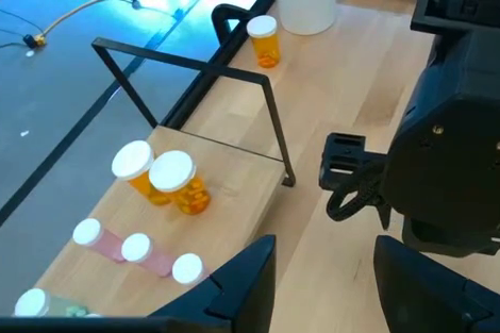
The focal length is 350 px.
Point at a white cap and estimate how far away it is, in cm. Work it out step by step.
Position in the image: (175, 168)
Edges: (155, 187), (188, 154)
Apparent size = √((188 - 155)² + (187 - 154)²) = 47 px
Actual size ≈ 4.6 cm
Distance = focal length × actual size / apparent size = 350 × 4.6 / 47 = 34.3 cm
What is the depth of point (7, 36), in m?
2.26
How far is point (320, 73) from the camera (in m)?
0.55
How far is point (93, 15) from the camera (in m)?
2.28
